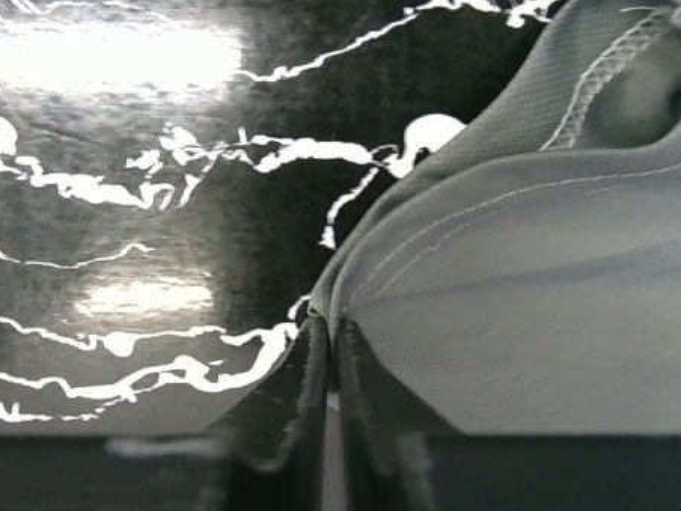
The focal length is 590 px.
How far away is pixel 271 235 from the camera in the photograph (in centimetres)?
14.3

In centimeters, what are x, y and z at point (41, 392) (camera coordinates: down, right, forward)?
(3.6, -7.8, 15.3)

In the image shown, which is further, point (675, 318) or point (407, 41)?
point (675, 318)

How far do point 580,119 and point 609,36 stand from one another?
0.061 feet

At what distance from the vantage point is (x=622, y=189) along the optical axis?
14.0cm

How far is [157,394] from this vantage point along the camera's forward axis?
0.511 ft

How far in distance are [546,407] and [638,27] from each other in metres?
0.101

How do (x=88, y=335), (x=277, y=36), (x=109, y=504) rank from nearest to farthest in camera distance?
(x=109, y=504)
(x=277, y=36)
(x=88, y=335)

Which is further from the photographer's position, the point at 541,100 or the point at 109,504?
the point at 541,100

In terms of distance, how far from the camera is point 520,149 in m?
0.136

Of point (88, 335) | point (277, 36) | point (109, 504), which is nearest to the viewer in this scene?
point (109, 504)

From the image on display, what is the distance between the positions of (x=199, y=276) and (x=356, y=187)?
0.044 m

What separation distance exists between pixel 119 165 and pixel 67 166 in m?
0.012

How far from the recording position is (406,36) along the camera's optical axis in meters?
0.129

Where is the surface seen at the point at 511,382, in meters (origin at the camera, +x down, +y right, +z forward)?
(0.035, 0.047, 0.162)

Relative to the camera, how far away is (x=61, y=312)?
0.145m

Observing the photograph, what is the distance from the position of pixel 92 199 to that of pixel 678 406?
0.170 meters

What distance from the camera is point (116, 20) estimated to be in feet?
0.401

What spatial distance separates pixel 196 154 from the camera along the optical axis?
13.4 cm

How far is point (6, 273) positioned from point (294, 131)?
0.253 ft

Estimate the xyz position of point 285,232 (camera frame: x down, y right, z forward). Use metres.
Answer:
(-0.005, -0.013, 0.143)

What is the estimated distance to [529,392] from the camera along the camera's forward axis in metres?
0.164

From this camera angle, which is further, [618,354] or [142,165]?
[618,354]
